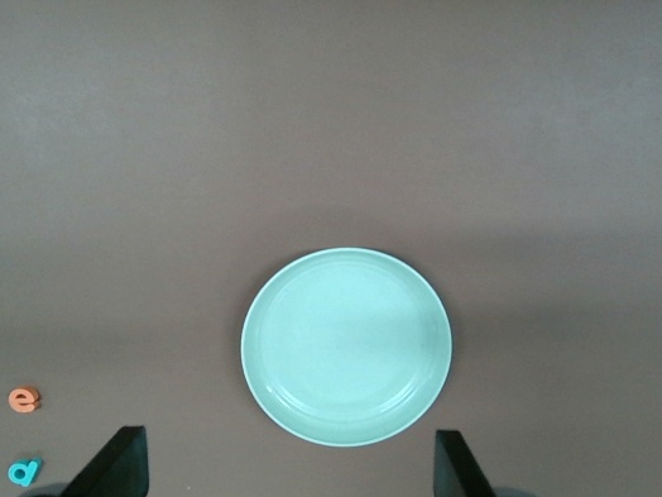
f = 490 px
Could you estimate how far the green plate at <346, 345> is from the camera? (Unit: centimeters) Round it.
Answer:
48
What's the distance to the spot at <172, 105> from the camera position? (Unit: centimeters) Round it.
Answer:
44
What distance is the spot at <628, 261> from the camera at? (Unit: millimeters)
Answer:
474
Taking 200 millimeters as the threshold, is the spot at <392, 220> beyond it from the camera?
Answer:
Yes
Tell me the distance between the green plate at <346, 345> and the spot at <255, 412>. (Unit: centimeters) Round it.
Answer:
12
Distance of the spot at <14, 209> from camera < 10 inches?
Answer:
No
